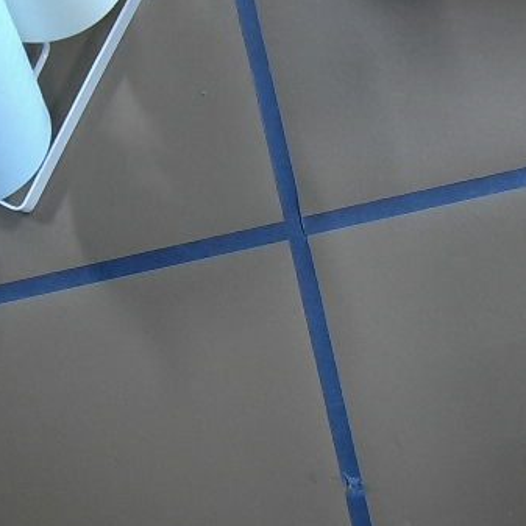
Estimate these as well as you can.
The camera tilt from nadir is 2°.
